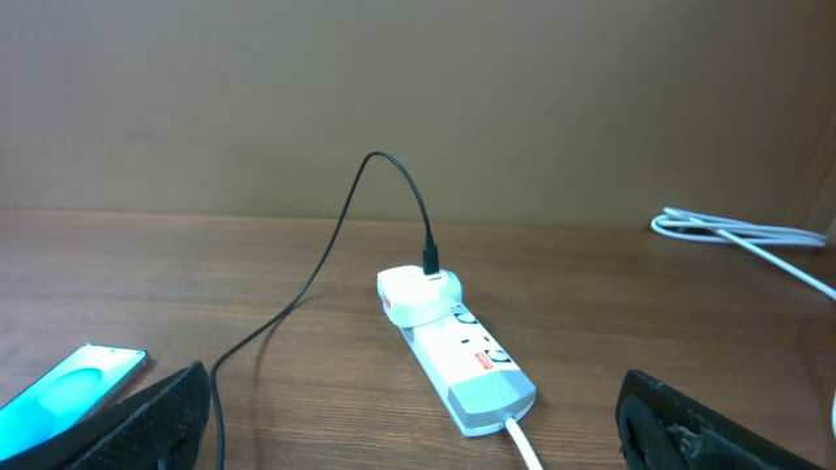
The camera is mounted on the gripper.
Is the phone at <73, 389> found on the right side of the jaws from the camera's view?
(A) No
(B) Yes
(A)
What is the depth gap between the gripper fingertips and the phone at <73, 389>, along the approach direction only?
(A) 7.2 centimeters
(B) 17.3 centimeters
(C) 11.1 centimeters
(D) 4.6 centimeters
(B)
